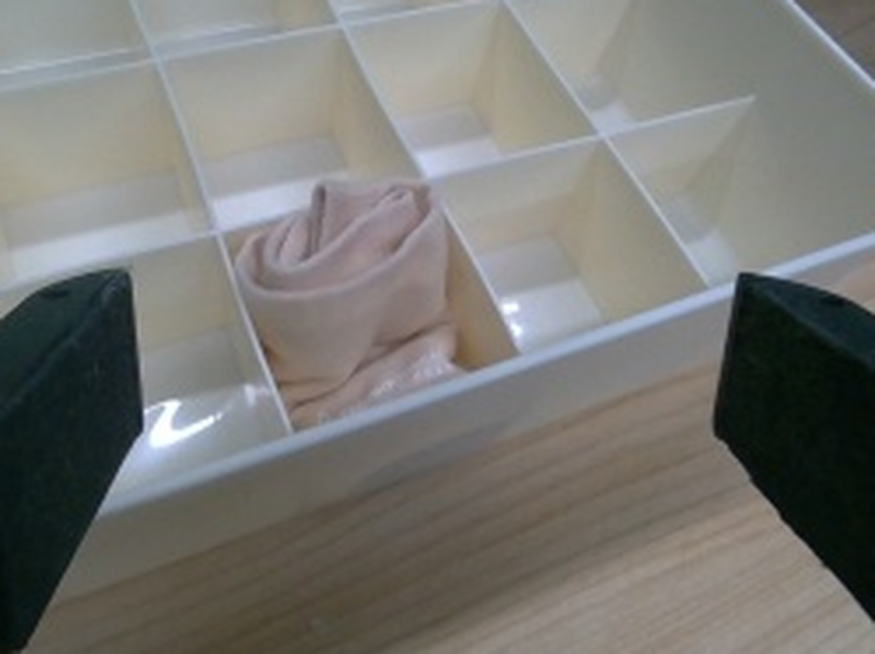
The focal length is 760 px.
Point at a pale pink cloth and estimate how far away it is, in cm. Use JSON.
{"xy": [337, 274], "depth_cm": 17.4}
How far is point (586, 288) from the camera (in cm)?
24.8
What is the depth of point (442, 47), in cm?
25.7
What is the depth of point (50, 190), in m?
0.24
